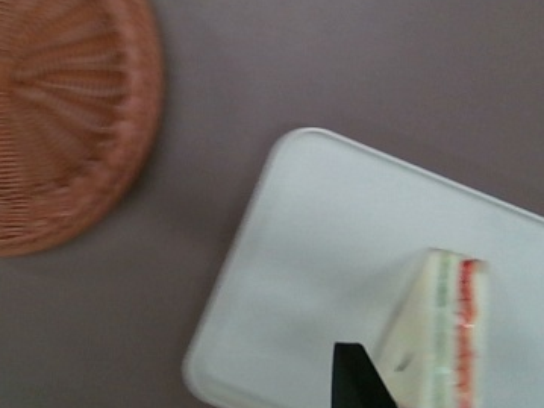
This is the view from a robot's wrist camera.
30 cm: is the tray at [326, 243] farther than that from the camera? yes
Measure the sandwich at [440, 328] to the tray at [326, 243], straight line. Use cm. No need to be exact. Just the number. 11
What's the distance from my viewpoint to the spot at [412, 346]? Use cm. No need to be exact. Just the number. 53
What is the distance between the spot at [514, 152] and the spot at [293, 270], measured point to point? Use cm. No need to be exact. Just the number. 21
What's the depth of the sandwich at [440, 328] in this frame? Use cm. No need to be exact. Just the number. 50
